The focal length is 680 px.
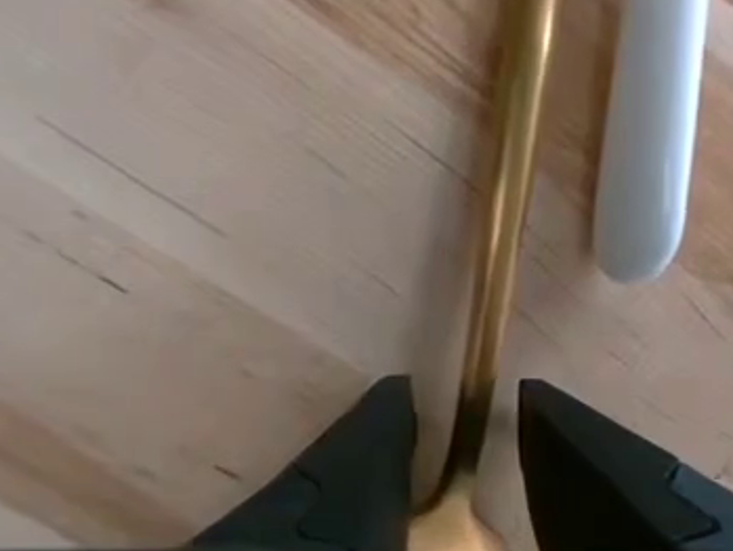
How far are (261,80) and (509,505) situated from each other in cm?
7.8

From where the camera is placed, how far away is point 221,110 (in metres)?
0.104

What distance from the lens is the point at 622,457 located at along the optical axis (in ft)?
0.241

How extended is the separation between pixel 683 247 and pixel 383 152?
54mm

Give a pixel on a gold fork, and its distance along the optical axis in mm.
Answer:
(511, 160), 106 mm

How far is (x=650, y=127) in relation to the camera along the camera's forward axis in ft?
0.329

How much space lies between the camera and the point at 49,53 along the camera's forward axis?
4.00 inches

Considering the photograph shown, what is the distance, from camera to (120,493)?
0.104 m

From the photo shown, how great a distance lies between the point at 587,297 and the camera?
0.111 m

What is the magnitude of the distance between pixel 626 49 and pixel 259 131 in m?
0.058

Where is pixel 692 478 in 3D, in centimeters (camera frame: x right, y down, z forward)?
(3.4, 2.1, 6.8)

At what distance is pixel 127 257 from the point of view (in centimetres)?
10.3

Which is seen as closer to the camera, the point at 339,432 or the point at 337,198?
the point at 339,432

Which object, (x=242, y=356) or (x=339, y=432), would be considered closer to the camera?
(x=339, y=432)

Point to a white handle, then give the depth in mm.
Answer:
(647,99), 101 mm

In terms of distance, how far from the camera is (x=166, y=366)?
0.342 feet

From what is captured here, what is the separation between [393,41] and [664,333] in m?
0.066

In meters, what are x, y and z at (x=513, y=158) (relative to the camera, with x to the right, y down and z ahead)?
(0.023, -0.018, 0.106)
